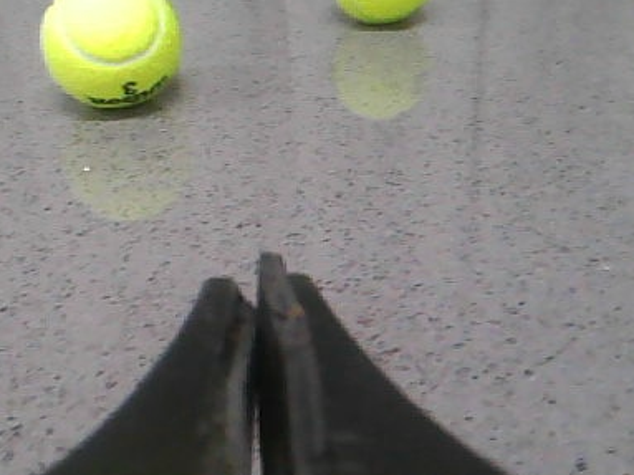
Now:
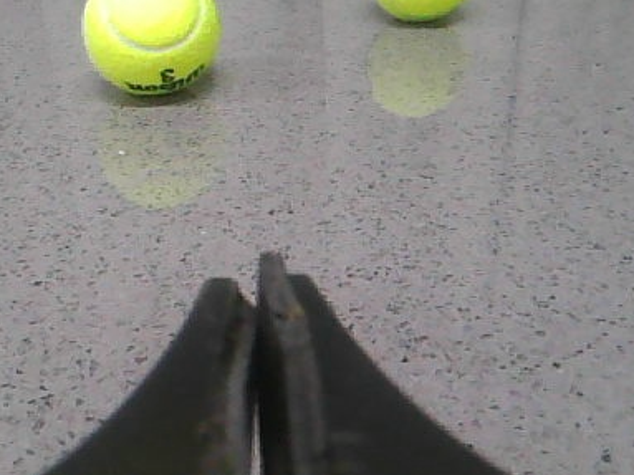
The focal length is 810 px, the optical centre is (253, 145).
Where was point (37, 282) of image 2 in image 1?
[2, 308]
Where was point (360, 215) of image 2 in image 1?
[328, 226]
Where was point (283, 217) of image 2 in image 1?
[252, 231]
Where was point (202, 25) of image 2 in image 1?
[163, 37]
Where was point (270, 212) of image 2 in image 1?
[238, 226]
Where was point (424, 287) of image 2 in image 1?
[394, 297]
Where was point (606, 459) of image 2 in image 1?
[581, 467]
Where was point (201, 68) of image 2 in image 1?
[164, 79]
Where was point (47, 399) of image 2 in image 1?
[16, 430]
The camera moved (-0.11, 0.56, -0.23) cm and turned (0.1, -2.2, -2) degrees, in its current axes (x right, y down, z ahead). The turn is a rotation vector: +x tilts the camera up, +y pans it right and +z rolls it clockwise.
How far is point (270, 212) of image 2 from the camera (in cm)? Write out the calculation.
Match in image 1: (238, 226)
Lens distortion: small
Without the rotation = (238, 226) rotated by (-0.1, 2.2, 2) degrees = (266, 227)
Parallax in y = 227 - 212 = 15 px
Pixels from centre = 227 - 145 = 82 px
Depth = (focal length × move down - pixels from centre × move ahead) / parallax = (810 × 0.56 - 82 × (-0.23)) / 15 = (453.6 - (-18.86)) / 15 = 472.46 / 15 = 31.5 cm
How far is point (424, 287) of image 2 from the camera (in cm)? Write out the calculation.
Match in image 1: (394, 297)
Lens distortion: small
Without the rotation = (394, 297) rotated by (-0.1, 2.2, 2) degrees = (421, 305)
Parallax in y = 305 - 287 = 18 px
Pixels from centre = 305 - 145 = 160 px
Depth = (focal length × move down - pixels from centre × move ahead) / parallax = (810 × 0.56 - 160 × (-0.23)) / 18 = (453.6 - (-36.8)) / 18 = 490.4 / 18 = 27.2 cm
